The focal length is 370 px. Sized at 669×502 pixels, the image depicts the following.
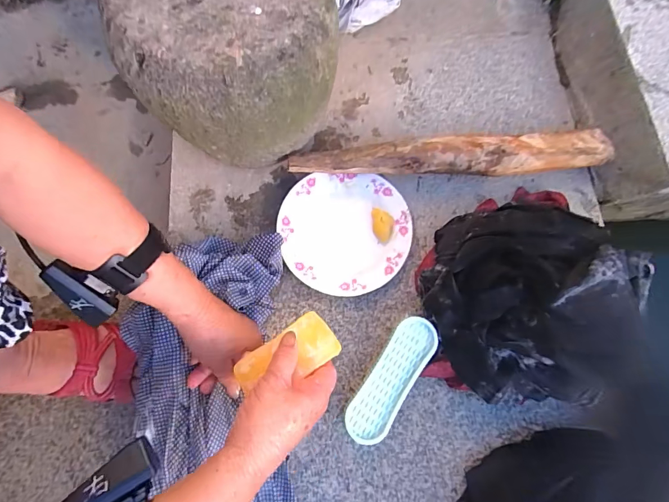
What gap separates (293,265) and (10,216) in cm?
28.1

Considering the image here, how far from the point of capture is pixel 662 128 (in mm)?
482

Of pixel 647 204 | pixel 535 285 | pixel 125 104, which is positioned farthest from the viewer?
pixel 125 104

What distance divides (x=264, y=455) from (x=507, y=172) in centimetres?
44.7

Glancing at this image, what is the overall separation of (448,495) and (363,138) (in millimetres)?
471

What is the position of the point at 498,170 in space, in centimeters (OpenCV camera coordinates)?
(22.1, -10.9, 49.9)

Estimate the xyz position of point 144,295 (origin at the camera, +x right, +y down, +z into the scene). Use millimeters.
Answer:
(-177, 41, 344)

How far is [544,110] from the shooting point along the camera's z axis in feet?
1.871

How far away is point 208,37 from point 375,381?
15.36 inches

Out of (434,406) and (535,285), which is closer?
(535,285)

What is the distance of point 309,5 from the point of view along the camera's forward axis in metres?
0.346

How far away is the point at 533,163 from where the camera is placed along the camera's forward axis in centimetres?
49.7

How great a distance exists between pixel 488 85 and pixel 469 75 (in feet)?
0.109

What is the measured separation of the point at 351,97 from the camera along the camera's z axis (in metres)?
0.562

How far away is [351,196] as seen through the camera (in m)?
0.509

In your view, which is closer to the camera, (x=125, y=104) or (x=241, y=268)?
(x=241, y=268)

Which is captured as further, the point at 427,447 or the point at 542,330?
the point at 427,447

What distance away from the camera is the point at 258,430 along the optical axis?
11.73 inches

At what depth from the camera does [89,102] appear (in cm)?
63.6

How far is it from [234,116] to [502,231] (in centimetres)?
29.5

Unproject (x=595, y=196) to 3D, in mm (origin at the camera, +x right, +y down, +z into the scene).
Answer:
(383, -81, 547)

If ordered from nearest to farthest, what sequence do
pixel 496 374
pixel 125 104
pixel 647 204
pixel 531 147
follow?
pixel 496 374, pixel 531 147, pixel 647 204, pixel 125 104

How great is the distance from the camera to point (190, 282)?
0.364 m
